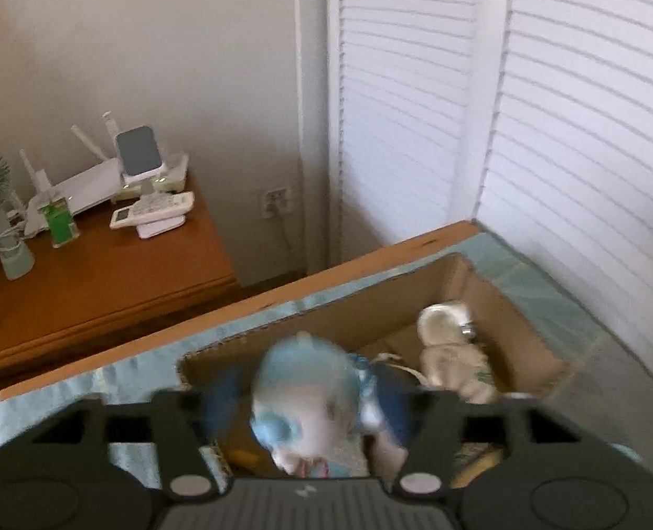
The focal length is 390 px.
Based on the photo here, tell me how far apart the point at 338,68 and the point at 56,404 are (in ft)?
2.50

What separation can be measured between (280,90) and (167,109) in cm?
24.6

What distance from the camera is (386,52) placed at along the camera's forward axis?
59.0 cm

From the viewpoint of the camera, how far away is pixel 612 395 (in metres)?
0.26

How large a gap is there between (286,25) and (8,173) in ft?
1.96

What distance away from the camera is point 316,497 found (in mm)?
57

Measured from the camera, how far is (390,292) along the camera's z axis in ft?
0.95

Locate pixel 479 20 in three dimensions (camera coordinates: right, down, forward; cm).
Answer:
(17.9, -28.0, 35.9)

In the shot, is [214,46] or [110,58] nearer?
[110,58]

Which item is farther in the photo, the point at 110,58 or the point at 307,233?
the point at 307,233

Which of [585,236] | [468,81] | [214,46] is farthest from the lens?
[214,46]

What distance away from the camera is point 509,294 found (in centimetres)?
36.3

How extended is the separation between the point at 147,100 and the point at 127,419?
2.454 feet

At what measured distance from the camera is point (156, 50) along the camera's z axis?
613mm

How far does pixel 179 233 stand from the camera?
0.55 metres

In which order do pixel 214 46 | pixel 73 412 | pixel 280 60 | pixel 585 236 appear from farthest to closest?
pixel 280 60 → pixel 214 46 → pixel 585 236 → pixel 73 412

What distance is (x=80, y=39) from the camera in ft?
1.71

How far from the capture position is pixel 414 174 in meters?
0.65

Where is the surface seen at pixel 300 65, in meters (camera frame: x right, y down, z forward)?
(-0.050, -0.428, 0.762)

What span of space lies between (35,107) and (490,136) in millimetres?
764

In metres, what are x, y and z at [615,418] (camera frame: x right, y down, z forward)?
(0.247, 0.125, 0.244)

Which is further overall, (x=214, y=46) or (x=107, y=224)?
(x=214, y=46)

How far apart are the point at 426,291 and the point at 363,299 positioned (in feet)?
0.21
